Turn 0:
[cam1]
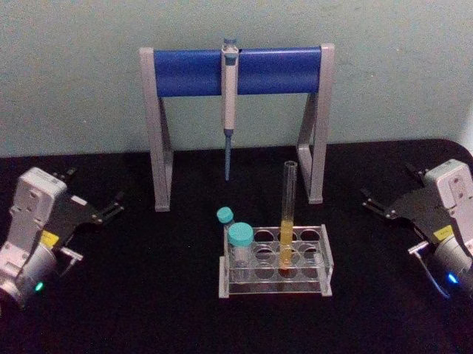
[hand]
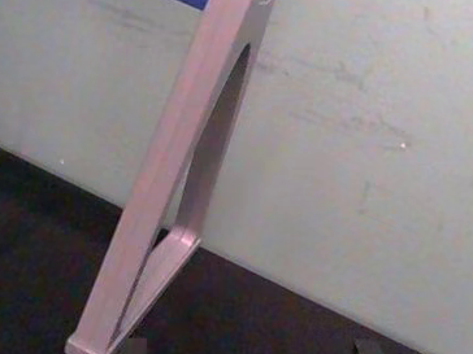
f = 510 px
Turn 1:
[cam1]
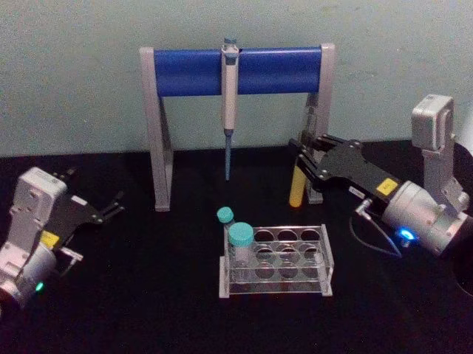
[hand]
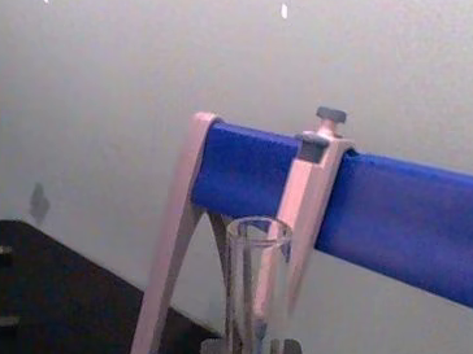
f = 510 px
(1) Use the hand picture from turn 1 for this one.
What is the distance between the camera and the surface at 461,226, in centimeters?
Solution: 27.5
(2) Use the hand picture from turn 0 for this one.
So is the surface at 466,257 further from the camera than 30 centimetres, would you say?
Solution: yep
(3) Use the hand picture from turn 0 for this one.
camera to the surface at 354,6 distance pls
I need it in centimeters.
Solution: 36.3
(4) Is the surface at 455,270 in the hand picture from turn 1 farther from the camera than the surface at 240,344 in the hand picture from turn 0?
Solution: nope
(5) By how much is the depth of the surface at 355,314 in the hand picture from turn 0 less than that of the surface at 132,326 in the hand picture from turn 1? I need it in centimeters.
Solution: 16.3
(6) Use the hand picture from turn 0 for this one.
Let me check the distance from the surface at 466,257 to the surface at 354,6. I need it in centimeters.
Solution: 20.9
